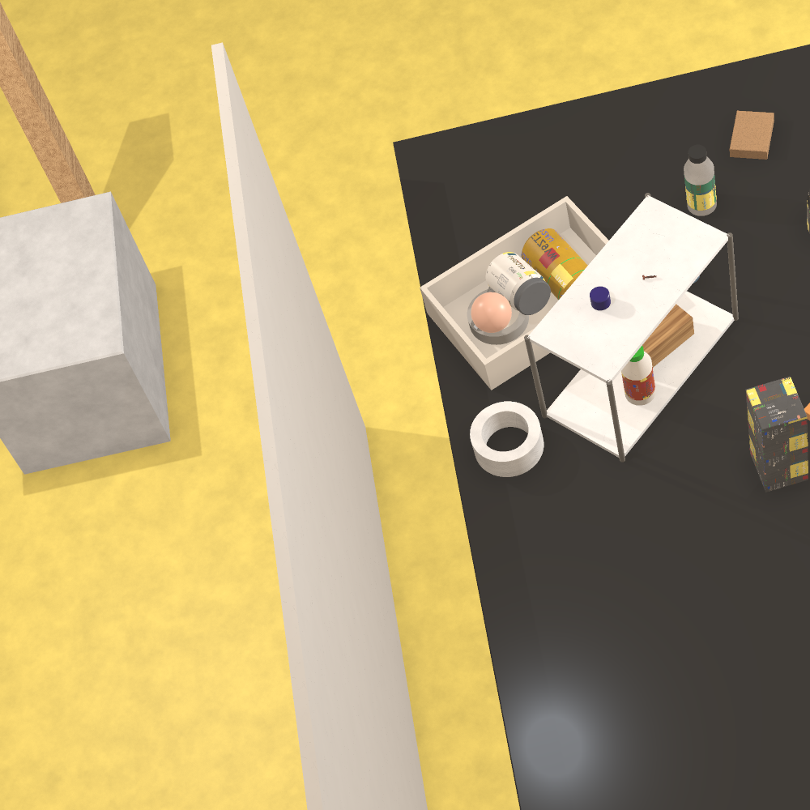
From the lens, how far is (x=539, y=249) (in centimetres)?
330.5

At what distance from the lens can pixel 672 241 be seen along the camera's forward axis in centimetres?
307.6

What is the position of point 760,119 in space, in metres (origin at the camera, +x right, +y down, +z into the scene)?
(0.617, -0.496, 3.437)

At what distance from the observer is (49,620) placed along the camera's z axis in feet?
13.899

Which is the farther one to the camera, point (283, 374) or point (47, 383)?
point (47, 383)

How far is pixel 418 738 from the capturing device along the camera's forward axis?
12.908 ft

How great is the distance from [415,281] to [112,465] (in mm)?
807

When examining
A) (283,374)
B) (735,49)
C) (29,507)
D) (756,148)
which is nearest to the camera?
(283,374)

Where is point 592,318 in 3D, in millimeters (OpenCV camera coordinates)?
(287, -132, 3025)

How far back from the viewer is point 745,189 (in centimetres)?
338.9

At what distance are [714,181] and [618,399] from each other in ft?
1.404

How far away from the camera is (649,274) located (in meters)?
3.051

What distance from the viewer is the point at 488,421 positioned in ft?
10.432

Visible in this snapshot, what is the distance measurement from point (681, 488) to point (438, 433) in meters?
1.270

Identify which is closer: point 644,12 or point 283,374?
point 283,374

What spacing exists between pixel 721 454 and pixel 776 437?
18.6 cm

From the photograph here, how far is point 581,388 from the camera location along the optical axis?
10.570ft
